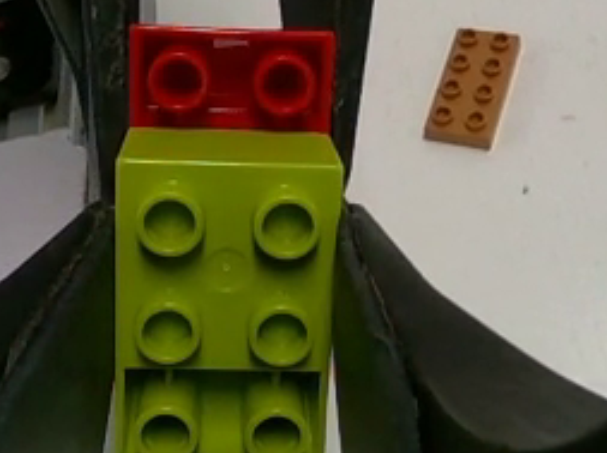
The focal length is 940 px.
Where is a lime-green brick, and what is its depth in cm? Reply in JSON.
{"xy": [229, 214], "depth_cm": 13.2}
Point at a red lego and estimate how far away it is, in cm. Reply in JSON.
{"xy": [197, 77], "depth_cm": 14.7}
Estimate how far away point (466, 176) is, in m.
0.44
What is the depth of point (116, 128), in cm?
16.1
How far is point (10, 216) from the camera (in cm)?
49.3
